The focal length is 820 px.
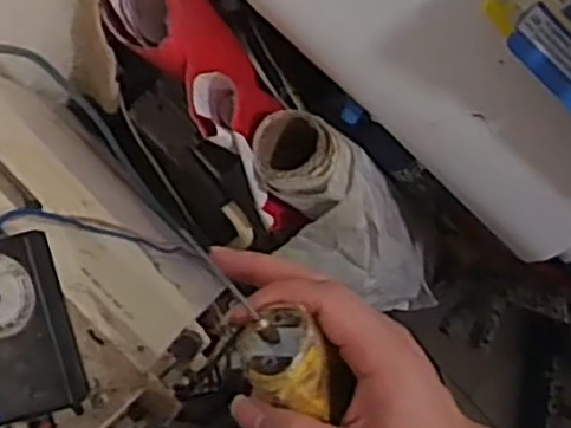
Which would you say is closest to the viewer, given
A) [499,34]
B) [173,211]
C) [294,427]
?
[294,427]

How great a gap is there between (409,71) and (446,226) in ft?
1.717

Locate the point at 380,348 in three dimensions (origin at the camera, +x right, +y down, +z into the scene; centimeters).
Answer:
(4.3, 6.2, 37.6)

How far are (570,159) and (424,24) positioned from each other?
0.214 meters

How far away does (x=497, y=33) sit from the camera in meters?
0.846

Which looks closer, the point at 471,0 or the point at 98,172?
the point at 471,0

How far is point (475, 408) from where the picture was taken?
5.070ft

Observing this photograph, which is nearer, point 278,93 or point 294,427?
point 294,427

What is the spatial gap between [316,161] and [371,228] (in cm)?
15.6

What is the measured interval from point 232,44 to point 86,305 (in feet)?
2.109

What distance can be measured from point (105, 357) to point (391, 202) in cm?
67.4

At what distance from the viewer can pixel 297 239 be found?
106.5cm

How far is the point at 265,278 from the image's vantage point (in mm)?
415

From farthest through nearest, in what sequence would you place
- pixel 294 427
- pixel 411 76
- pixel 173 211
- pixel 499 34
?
1. pixel 173 211
2. pixel 411 76
3. pixel 499 34
4. pixel 294 427

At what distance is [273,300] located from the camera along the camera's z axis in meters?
0.381

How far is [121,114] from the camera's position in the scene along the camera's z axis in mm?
1135

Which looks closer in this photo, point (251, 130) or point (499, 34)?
point (499, 34)

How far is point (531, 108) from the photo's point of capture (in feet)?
2.798

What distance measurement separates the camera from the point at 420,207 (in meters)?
1.409

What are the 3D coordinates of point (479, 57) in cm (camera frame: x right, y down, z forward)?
(20.8, -16.8, 87.4)

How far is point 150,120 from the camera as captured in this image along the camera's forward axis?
1.128m

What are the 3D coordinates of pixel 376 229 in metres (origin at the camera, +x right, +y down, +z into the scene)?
(0.117, 0.020, 1.054)

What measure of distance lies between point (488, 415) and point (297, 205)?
77.2cm
